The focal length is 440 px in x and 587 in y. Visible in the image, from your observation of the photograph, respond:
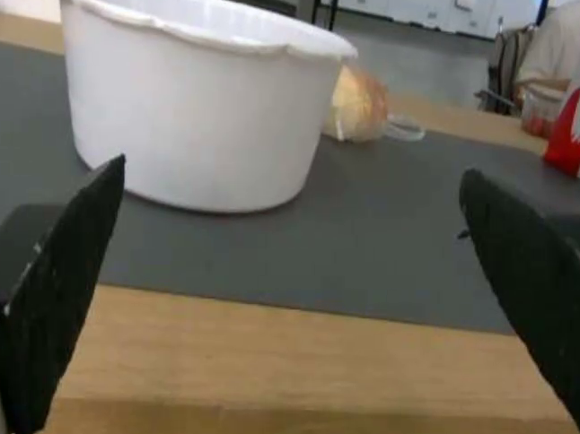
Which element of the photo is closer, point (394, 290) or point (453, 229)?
point (394, 290)

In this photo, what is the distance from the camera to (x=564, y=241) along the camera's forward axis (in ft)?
0.313

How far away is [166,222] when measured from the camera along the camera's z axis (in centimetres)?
26.4

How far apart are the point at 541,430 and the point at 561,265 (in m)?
0.152

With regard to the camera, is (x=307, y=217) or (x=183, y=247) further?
(x=307, y=217)

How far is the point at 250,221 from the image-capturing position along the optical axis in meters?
0.290

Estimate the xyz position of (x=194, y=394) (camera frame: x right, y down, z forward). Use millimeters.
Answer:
(-39, 54, 177)

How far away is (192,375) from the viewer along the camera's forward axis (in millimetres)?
184

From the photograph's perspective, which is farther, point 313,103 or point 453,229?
point 453,229

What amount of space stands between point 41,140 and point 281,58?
7.75 inches

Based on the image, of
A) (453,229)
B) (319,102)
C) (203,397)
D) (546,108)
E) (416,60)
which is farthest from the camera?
(416,60)

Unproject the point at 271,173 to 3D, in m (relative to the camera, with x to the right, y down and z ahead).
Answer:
(-0.013, -0.022, 0.287)

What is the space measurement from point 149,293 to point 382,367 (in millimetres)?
117

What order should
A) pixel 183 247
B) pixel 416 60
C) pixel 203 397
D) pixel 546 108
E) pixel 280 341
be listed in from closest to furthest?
pixel 203 397, pixel 280 341, pixel 183 247, pixel 546 108, pixel 416 60

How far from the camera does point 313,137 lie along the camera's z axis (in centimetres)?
31.1

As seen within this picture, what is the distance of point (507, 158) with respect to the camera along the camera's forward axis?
604mm

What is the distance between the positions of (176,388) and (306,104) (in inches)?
6.18

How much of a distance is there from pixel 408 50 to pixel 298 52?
318.6 centimetres

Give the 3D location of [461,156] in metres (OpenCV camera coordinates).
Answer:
(0.211, -0.057, 0.552)

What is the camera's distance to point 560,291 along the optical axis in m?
0.097

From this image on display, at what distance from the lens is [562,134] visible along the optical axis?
23.89 inches

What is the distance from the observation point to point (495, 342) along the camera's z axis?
0.821ft

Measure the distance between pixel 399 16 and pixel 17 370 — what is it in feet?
10.220
